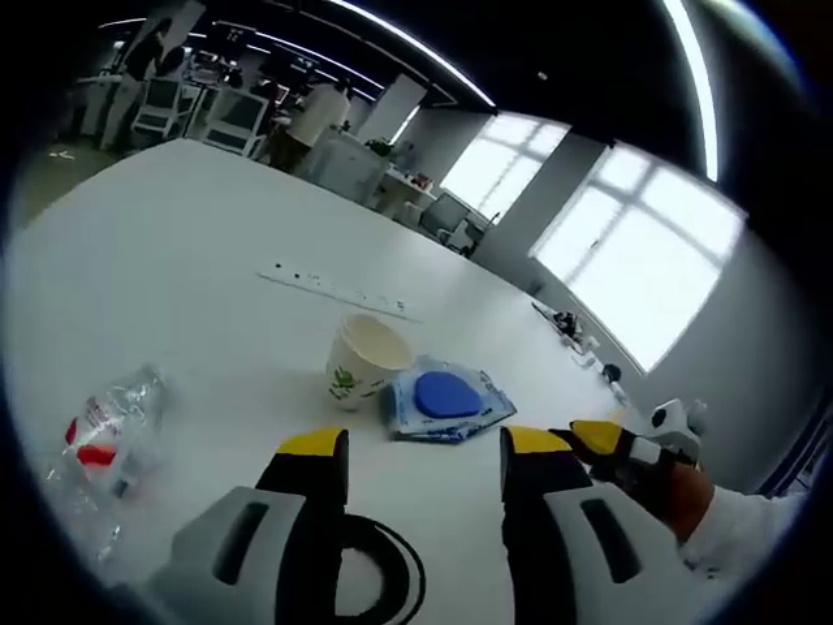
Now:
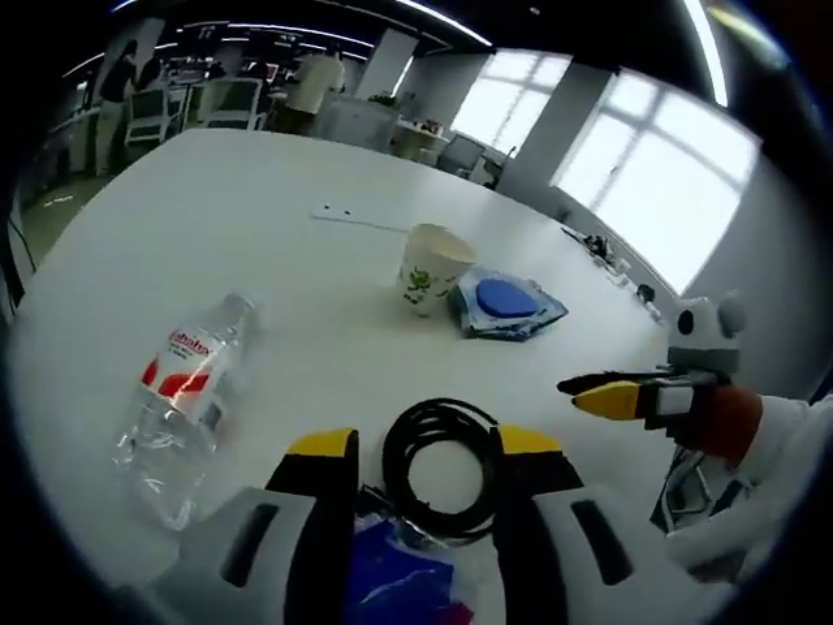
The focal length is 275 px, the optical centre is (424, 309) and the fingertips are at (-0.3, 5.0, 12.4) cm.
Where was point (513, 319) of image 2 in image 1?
[451, 420]
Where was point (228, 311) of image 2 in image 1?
[141, 387]
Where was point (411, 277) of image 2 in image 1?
[336, 375]
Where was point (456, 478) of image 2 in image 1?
[361, 587]
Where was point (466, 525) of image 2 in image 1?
[378, 621]
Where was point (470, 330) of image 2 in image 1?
[397, 434]
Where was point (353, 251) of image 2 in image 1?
[291, 325]
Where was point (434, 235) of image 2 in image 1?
[367, 331]
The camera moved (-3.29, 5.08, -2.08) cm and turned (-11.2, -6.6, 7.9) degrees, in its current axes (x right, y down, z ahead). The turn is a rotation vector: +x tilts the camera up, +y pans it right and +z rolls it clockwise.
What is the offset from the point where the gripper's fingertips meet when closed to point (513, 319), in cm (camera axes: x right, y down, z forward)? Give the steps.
Same point in image 1: (451, 420)
Lens distortion: too large to triangulate
Depth by eye ≈ 35.0 cm
Right of the camera ≈ 11.7 cm
Down from the camera ≈ 1.3 cm
From the fingertips = (right, down, depth) − fingertips = (11.7, 1.3, 35.0) − (-0.3, 5.0, 12.4) = (12.0, -3.7, 22.6) cm
Is that point where the fingertips would close? no
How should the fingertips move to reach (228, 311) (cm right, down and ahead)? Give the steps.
Same point in image 1: (141, 387)
Lens distortion: too large to triangulate
Depth by eye ≈ 14.3 cm
Right of the camera ≈ -12.6 cm
Down from the camera ≈ 0.2 cm
From the fingertips = (right, down, depth) − fingertips = (-12.6, 0.2, 14.3) − (-0.3, 5.0, 12.4) = (-12.3, -4.8, 1.9) cm
Is that point where the fingertips would close? no
